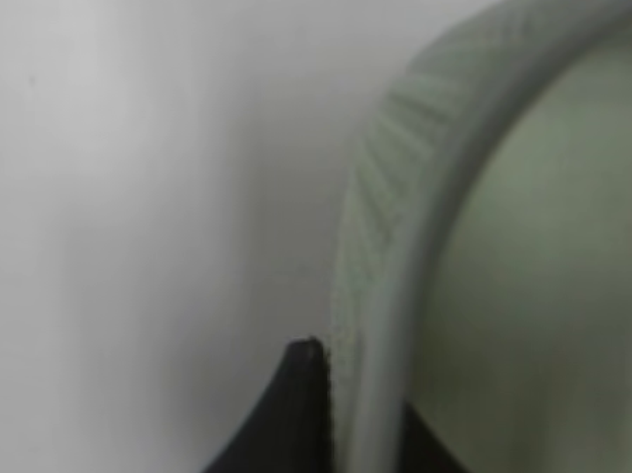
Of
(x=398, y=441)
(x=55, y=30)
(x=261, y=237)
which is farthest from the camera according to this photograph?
(x=261, y=237)

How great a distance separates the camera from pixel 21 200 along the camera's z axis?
0.20 m

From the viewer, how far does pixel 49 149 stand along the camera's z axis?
7.82 inches

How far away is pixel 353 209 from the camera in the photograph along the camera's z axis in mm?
221

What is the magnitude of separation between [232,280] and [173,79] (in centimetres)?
6.5

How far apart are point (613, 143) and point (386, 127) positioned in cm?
6.5

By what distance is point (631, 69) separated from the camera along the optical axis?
0.19 m

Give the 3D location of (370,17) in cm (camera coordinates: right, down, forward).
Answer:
(1.6, -6.6, 20.8)

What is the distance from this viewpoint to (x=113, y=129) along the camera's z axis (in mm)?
201

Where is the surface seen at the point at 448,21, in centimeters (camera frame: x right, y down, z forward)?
(4.1, -6.7, 21.3)

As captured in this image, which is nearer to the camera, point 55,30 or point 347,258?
point 55,30

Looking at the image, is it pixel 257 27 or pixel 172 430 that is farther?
pixel 172 430

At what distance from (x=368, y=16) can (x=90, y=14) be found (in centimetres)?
8.0

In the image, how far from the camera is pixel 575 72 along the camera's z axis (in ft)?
0.63

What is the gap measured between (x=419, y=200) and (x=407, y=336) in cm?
3.9

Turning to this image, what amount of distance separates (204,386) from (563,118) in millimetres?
139

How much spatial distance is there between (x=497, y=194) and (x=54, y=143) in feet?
0.42

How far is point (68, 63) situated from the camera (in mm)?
193

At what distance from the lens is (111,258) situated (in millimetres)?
211

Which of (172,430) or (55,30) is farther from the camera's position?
(172,430)

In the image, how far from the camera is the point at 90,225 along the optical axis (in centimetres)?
20.7

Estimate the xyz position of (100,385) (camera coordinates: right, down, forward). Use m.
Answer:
(-0.068, 0.047, 0.222)

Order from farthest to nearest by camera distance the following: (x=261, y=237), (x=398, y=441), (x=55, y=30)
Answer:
1. (x=261, y=237)
2. (x=55, y=30)
3. (x=398, y=441)
